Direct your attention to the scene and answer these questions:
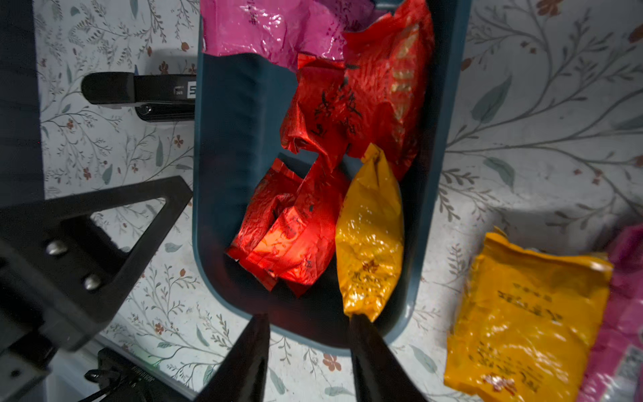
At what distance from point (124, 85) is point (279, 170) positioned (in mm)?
160

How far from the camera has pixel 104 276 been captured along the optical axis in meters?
0.12

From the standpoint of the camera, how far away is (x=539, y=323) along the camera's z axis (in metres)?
0.12

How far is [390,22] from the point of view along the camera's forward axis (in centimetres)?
12.0

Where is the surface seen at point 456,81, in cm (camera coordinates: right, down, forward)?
(6.9, -5.2, 10.8)

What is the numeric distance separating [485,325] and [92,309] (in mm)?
217

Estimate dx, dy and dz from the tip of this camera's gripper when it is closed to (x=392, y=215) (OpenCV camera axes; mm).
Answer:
(46, -41, 36)

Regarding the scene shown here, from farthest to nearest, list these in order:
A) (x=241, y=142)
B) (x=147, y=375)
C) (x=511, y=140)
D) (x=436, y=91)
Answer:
(x=147, y=375)
(x=241, y=142)
(x=511, y=140)
(x=436, y=91)

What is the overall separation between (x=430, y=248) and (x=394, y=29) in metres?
0.14

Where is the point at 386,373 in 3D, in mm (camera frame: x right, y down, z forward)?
(21, 46, 63)

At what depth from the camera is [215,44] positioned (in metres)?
0.15

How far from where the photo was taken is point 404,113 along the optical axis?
0.420ft

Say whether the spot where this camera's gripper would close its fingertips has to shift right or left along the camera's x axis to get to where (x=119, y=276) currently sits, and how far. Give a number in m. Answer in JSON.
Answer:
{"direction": "left", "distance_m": 0.104}

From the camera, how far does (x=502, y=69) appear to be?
15.3 cm

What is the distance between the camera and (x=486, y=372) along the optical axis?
141 millimetres

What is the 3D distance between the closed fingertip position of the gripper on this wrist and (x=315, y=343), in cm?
6.6

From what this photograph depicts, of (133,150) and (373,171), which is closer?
(373,171)

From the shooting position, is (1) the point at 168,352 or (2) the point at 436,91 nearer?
(2) the point at 436,91

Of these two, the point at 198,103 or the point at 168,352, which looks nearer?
the point at 198,103

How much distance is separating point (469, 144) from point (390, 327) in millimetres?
131

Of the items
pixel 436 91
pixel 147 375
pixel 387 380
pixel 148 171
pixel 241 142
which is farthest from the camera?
pixel 147 375

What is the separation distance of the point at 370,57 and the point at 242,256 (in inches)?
6.59

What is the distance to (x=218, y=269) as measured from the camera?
0.622 feet

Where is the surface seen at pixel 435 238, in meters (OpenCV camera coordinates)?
(0.098, 0.030, 0.178)

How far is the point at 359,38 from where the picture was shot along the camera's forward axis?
13.3cm

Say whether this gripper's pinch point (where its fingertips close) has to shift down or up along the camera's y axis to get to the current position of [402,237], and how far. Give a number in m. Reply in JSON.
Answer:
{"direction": "up", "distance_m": 0.029}

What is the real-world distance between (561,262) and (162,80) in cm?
31.8
